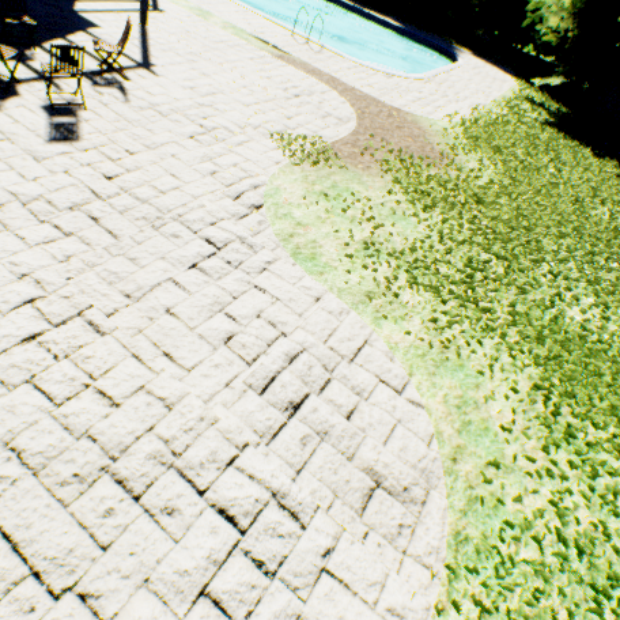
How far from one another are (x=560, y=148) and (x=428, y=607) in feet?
49.5

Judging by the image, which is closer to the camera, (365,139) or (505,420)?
(505,420)

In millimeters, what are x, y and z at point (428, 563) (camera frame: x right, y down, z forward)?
(1026, 2202, 4209)

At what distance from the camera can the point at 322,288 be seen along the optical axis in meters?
6.17

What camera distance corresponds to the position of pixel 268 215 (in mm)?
6938

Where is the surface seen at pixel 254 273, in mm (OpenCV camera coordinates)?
(-769, -520, 5913)

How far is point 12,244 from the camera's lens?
4879 millimetres

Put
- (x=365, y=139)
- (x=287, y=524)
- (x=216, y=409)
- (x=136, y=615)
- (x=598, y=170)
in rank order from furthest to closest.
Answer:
(x=598, y=170) > (x=365, y=139) > (x=216, y=409) > (x=287, y=524) > (x=136, y=615)

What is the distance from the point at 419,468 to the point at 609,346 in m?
4.67

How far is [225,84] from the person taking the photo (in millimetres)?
9987

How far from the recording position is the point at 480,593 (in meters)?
4.21

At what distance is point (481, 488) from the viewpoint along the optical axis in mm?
4920

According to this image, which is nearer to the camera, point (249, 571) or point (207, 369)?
point (249, 571)

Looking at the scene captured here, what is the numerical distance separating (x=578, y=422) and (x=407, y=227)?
12.9 ft

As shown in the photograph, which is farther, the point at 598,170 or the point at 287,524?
the point at 598,170

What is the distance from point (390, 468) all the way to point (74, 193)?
5.36 meters

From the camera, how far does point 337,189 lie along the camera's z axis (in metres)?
8.23

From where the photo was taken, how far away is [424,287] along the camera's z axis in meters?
6.91

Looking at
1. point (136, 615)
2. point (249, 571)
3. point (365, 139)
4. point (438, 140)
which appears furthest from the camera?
point (438, 140)

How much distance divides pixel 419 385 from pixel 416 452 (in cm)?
91

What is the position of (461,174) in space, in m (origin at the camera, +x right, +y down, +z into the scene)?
(3.67, -3.35, 10.63)

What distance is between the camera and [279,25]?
50.0ft

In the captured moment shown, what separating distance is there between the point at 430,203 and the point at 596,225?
15.5 ft
